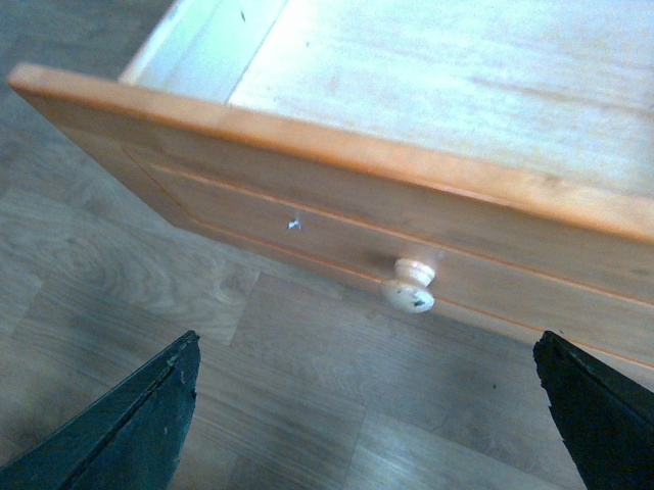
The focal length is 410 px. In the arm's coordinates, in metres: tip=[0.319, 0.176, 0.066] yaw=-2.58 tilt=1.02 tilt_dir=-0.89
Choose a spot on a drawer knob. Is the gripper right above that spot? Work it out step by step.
Drawer knob: at (407, 293)
Where the gripper would land: (401, 435)
Offset right in the picture ≈ 0.014 m
Offset up in the picture ≈ 0.037 m
Picture right, in the arm's axes = (cos(yaw), sin(yaw)) = (cos(-2.58), sin(-2.58)) = (-0.846, -0.533)
Picture up, in the arm's axes = (-sin(yaw), cos(yaw)) = (0.533, -0.846)
Move = offset right · picture right + offset up · picture up = 0.014 · (-0.846, -0.533) + 0.037 · (0.533, -0.846) = (0.008, -0.039) m
New position = tip + move = (0.319, 0.176) + (0.008, -0.039) = (0.327, 0.137) m
Length of the move = √(0.008² + (-0.039)²) = 0.040 m
Lined up (within 0.02 m)? 0.040 ≥ 0.02, so no
